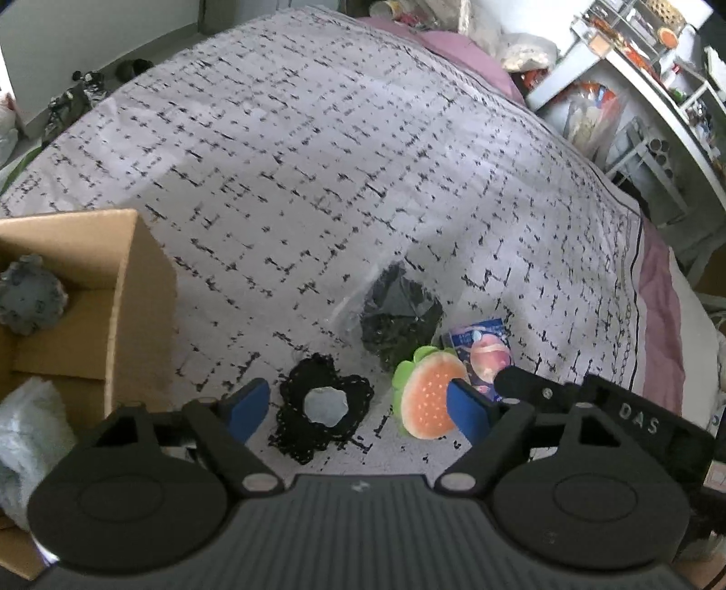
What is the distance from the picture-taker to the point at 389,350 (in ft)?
0.715

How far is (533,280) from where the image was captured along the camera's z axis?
1.004ft

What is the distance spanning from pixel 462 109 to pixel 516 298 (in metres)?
0.303

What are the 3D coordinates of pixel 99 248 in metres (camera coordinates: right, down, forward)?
(-0.158, -0.033, 0.158)

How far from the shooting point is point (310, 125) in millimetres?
319

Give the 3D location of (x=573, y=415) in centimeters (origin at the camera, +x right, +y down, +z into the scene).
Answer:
(6.1, 3.2, 7.9)

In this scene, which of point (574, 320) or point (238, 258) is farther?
point (574, 320)

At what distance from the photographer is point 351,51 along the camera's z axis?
0.400m

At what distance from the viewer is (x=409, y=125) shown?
14.32 inches

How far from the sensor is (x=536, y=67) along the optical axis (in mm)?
544

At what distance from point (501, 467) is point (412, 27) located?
0.839m

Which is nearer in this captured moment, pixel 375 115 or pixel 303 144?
pixel 303 144

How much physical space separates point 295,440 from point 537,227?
32.9 centimetres

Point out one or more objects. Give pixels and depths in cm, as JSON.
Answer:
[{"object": "box", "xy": [122, 313], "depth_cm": 12.8}, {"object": "black scrunchie", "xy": [325, 406], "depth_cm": 19.7}]

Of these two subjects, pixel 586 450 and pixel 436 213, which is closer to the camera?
pixel 586 450

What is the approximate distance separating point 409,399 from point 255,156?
0.246 meters

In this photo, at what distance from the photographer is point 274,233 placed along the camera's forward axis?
0.262m

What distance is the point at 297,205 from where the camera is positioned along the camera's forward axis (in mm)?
277
